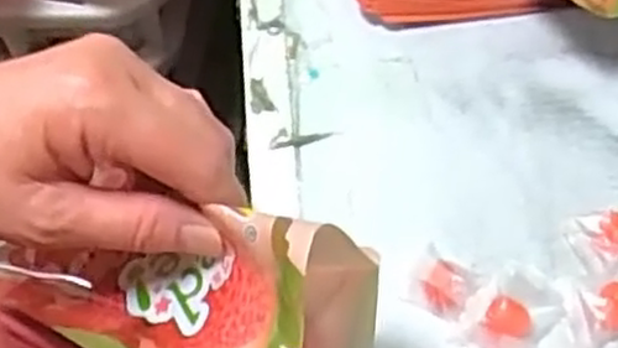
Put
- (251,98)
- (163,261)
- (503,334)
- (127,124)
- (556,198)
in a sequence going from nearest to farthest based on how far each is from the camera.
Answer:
1. (127,124)
2. (163,261)
3. (503,334)
4. (556,198)
5. (251,98)

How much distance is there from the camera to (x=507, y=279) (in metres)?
0.41

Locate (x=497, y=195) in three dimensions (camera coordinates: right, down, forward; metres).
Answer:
(0.098, 0.011, 0.454)

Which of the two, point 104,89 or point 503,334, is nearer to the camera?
point 104,89

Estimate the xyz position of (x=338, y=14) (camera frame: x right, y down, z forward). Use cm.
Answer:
(1.7, -9.4, 52.1)

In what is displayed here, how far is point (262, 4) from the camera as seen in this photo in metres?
0.54

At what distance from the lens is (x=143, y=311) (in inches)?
13.19

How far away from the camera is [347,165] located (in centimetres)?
47.2

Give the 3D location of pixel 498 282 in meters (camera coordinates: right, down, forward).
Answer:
(0.089, 0.051, 0.414)

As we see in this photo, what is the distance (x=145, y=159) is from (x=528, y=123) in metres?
0.25

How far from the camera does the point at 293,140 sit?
1.564ft

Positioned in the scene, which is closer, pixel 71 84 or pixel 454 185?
pixel 71 84

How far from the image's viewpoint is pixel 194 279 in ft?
1.10

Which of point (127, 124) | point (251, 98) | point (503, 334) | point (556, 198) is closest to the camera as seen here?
point (127, 124)

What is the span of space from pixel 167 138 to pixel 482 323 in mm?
184

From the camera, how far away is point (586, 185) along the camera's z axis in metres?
0.45

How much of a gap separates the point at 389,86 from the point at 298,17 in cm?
7.5

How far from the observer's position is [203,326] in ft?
1.05

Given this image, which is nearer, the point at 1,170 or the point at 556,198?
the point at 1,170

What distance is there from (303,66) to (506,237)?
0.499 ft

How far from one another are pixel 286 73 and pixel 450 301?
0.17 meters

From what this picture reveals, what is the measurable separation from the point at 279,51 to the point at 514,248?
0.18 metres

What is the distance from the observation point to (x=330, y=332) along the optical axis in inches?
13.54
